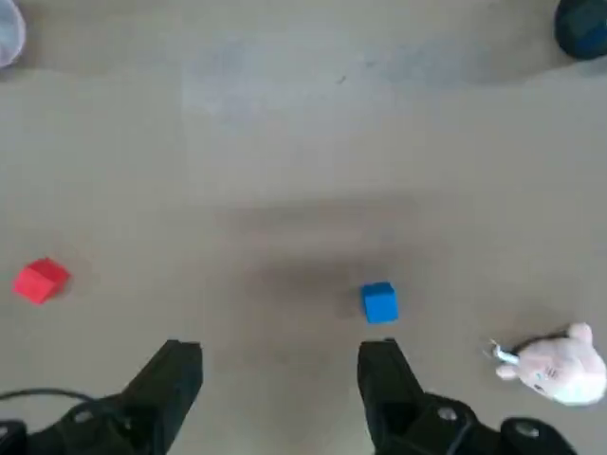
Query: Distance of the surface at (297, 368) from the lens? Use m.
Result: ~0.480 m.
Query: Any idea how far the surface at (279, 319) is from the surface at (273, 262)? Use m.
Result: ~0.077 m.
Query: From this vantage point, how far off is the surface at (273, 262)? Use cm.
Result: ~44.4 cm.
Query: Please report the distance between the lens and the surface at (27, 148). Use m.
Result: ~0.408 m.
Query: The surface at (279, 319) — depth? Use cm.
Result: ~46.3 cm.
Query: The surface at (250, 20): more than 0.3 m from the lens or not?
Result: Yes.
